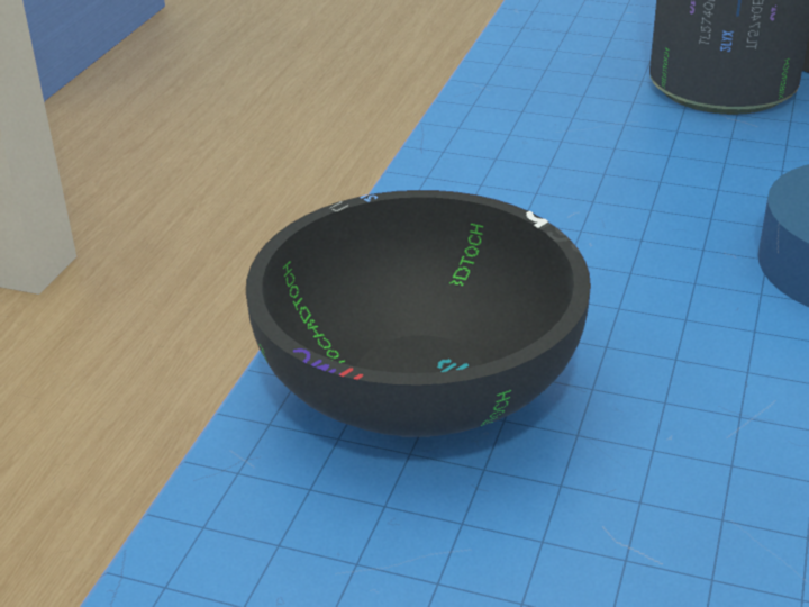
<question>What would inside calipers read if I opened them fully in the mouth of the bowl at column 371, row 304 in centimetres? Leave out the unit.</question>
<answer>7.4</answer>
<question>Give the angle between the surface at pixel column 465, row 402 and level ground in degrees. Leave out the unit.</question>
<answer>83</answer>
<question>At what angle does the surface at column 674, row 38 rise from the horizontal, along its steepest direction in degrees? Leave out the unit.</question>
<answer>90</answer>
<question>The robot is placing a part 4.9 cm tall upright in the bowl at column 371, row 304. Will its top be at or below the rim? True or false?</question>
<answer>False</answer>
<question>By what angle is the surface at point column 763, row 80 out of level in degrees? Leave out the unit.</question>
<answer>90</answer>
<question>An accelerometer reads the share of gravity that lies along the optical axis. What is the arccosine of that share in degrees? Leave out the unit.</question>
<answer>55</answer>
